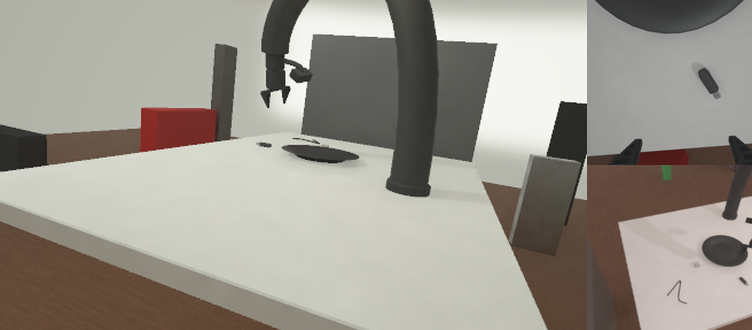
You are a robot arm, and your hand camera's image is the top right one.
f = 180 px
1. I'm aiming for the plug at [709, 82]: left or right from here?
right
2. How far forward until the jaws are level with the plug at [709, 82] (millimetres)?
about 112 mm
